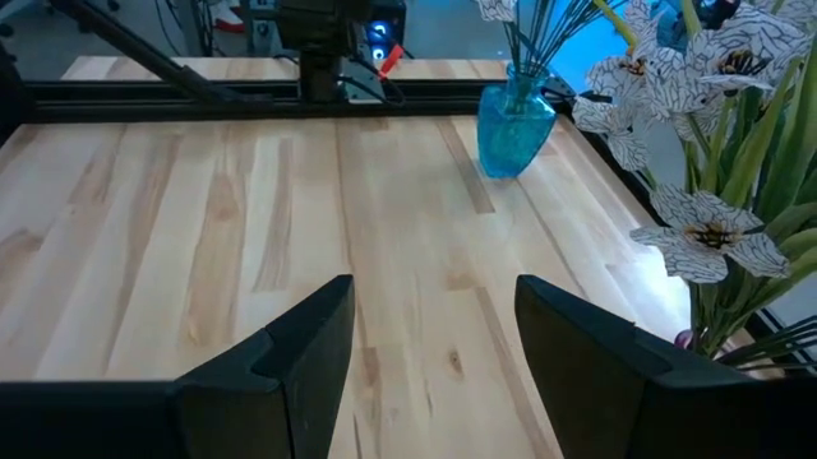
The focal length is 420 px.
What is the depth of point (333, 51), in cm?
51.3
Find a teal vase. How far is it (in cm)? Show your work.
Position in the image: (517, 115)
Opposite edges: (517, 72), (517, 176)
Apparent span = 176 - 72 = 104 px
Physical span: about 12.0 cm
Depth = focal length * physical span / apparent span = 420 * 12.0 / 104 = 48.5 cm
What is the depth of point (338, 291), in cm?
9.2
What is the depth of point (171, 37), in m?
1.475
